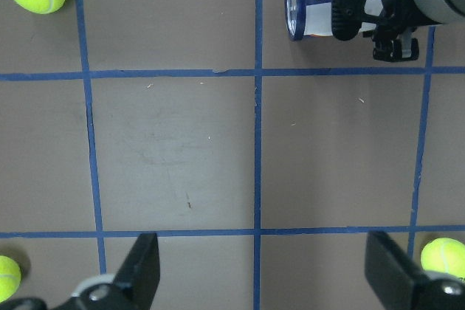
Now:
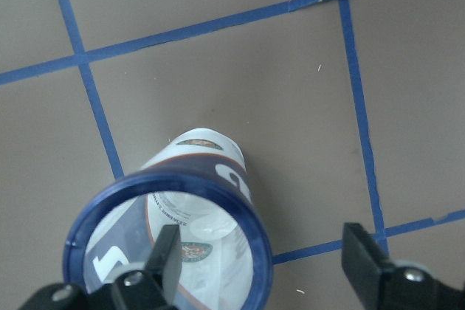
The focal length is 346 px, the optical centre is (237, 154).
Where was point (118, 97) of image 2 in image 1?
out of view
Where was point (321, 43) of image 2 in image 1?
out of view
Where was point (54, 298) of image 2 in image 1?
on the gripper
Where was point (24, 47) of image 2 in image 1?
out of view
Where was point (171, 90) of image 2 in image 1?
out of view
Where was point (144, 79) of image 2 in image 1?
out of view
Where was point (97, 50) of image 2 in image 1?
out of view
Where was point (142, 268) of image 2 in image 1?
on the gripper
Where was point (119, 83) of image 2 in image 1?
out of view
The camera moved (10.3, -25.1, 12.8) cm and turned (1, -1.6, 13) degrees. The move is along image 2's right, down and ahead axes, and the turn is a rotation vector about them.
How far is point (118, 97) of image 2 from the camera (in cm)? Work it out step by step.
Same point in image 1: out of view, so can't triangulate
Depth ≈ 32.1 cm
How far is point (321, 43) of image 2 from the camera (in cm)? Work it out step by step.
Same point in image 1: out of view, so can't triangulate
Depth ≈ 31.9 cm
